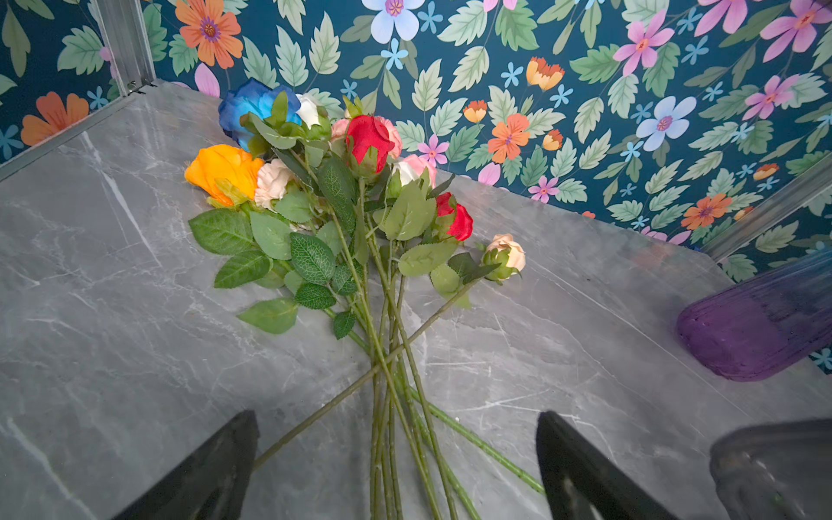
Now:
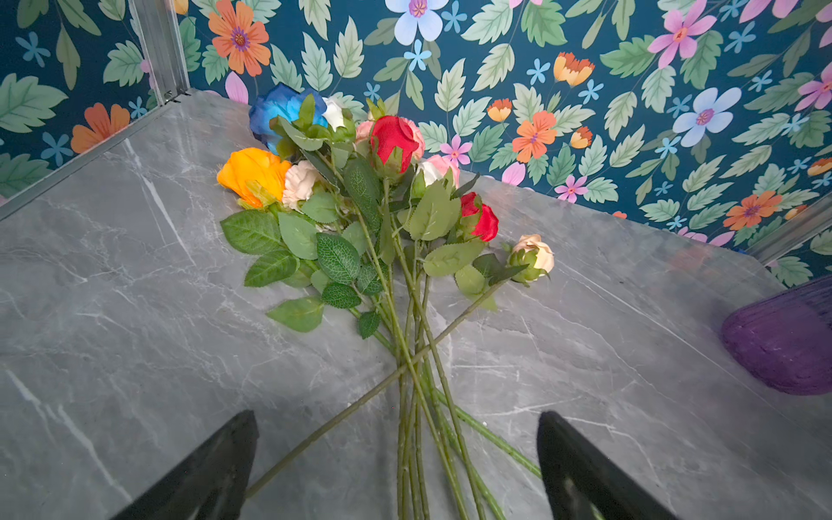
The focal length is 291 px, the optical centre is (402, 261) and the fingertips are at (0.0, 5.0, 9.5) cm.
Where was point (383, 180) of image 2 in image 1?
[359, 180]
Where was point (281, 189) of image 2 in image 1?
[253, 187]
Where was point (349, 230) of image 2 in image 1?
[324, 230]
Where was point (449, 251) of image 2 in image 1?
[423, 251]
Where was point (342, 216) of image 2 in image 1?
[316, 215]
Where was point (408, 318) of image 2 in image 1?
[383, 317]
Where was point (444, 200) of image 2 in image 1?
[419, 200]
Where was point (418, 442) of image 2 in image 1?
[391, 440]
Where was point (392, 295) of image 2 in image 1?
[367, 295]
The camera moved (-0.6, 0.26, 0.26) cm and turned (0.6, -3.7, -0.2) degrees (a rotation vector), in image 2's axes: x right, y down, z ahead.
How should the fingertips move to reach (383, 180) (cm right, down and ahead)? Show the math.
Same point in image 1: (359, 180)
Lens distortion: small
With the camera's turn undone = (359, 180) rotated by (-0.6, 3.7, 0.2) degrees = (378, 184)
Parallax in x = 378 − 383 = -5 px, too small to triangulate
Estimated depth ≈ 30.8 cm
Right of the camera ≈ -2.0 cm
Down from the camera ≈ -8.0 cm
Offset = (right, down, depth) − fingertips = (-2.0, -8.0, 30.8) − (0.0, 5.0, 9.5) = (-2.0, -13.0, 21.3) cm
Would closing now pinch that exact spot? no
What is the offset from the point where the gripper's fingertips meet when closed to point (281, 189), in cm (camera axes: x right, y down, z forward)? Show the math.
Same point in image 1: (253, 187)
Lens distortion: small
With the camera's turn undone = (253, 187) rotated by (-0.6, 3.7, 0.2) degrees = (277, 192)
Parallax in x = 277 − 281 = -4 px, too small to triangulate
Estimated depth ≈ 29.8 cm
Right of the camera ≈ -12.4 cm
Down from the camera ≈ -7.0 cm
Offset = (right, down, depth) − fingertips = (-12.4, -7.0, 29.8) − (0.0, 5.0, 9.5) = (-12.4, -12.0, 20.3) cm
Would closing now pinch that exact spot? no
